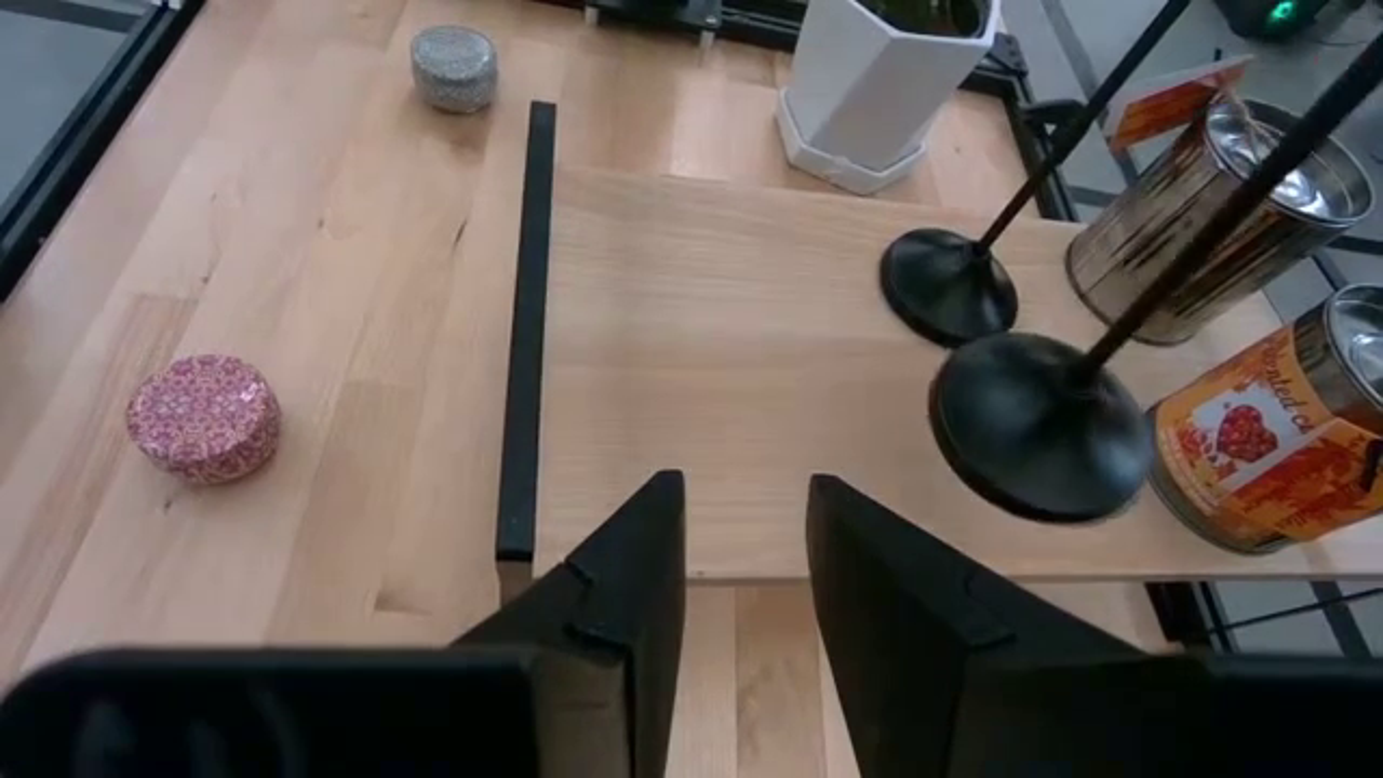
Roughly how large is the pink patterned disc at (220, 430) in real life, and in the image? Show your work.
Actual span ≈ 6.5 cm
Edge pixels: (161, 372), (256, 466)
Apparent span = √((256 − 161)² + (466 − 372)²) = 134 px
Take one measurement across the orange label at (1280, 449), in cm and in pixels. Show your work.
Actual span ≈ 5.8 cm
Edge pixels: (1193, 503), (1333, 417)
Apparent span = √((1333 − 1193)² + (503 − 417)²) = 164 px
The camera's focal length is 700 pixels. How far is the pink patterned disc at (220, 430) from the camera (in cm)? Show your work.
Distance from the camera = focal length × actual span ÷ apparent span = 700 × 6.5 ÷ 134 = 34.0 cm
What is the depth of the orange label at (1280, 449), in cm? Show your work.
Distance from the camera = focal length × actual span ÷ apparent span = 700 × 5.8 ÷ 164 = 24.8 cm
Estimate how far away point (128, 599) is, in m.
0.326
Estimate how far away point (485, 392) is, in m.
0.418
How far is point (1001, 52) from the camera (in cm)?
68.3
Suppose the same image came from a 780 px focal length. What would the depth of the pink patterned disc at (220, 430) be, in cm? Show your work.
Distance from the camera = focal length × actual span ÷ apparent span = 780 × 6.5 ÷ 134 = 37.8 cm
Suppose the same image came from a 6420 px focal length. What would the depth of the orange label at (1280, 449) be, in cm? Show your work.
Distance from the camera = focal length × actual span ÷ apparent span = 6420 × 5.8 ÷ 164 = 227.0 cm
